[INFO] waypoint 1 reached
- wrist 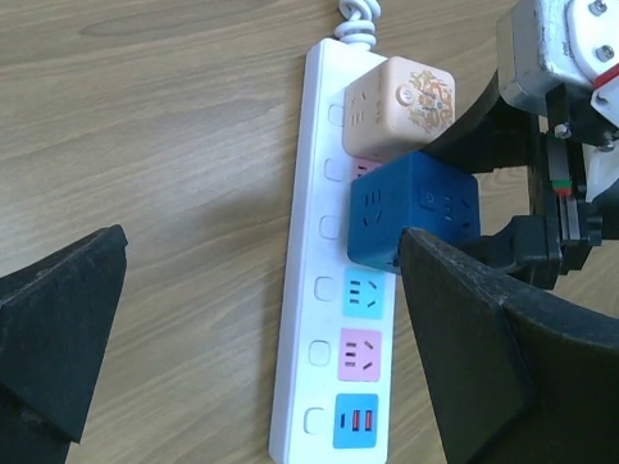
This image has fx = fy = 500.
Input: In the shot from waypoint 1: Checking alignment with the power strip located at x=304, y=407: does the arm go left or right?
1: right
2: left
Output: 1
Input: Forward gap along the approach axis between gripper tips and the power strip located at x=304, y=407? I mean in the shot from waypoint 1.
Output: 0.7 cm
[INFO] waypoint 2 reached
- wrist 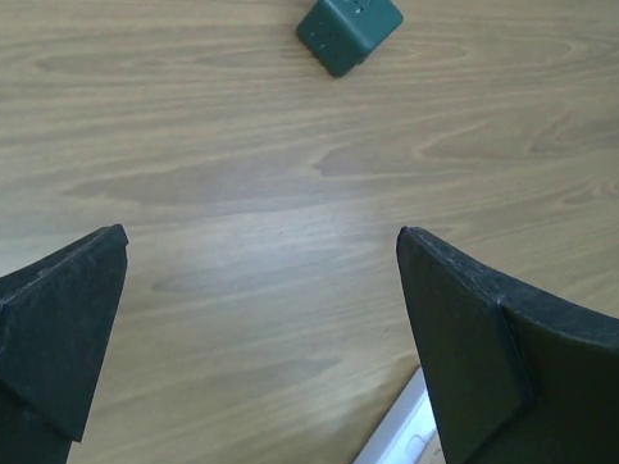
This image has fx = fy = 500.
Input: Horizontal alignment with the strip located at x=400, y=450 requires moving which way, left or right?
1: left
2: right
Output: 2
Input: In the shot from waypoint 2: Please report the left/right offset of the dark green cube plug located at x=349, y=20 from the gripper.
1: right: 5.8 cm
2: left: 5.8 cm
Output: 1
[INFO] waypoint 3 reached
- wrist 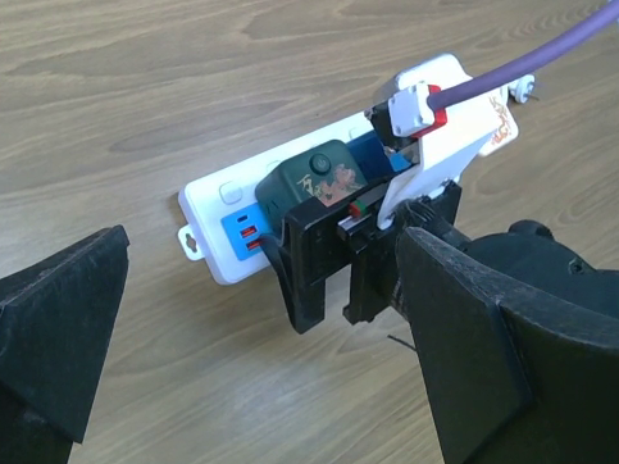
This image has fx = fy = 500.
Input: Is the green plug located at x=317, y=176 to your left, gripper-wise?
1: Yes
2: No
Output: 2
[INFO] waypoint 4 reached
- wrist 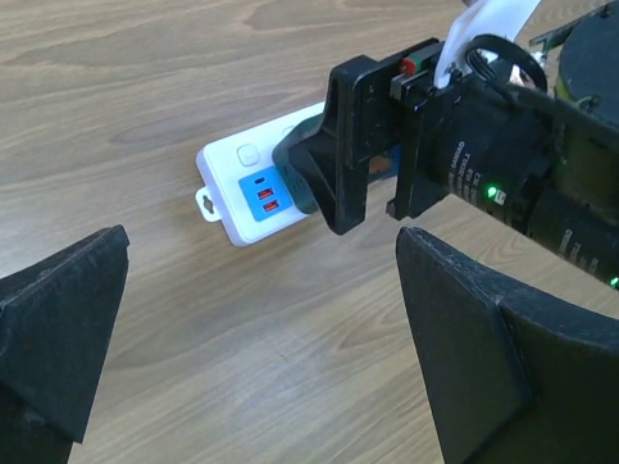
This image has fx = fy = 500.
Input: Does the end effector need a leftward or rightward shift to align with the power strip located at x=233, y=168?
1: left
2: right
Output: 1
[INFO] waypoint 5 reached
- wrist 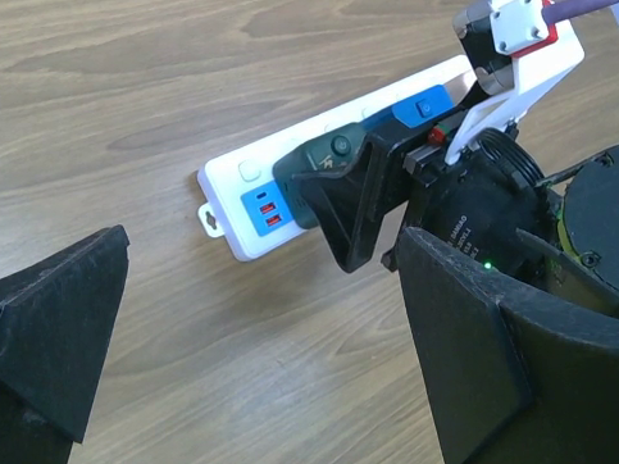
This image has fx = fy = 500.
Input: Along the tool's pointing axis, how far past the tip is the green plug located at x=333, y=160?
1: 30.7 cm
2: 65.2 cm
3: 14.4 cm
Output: 3
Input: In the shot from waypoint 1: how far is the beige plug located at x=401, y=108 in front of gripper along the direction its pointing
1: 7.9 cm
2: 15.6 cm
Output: 2
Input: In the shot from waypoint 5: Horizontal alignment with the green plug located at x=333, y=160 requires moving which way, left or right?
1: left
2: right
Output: 2
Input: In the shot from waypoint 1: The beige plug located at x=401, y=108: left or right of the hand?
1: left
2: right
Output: 2
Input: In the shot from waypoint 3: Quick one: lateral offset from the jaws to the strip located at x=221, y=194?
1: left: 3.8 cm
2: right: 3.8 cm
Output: 1
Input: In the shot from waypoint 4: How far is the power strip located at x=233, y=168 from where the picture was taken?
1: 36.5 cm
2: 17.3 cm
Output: 1
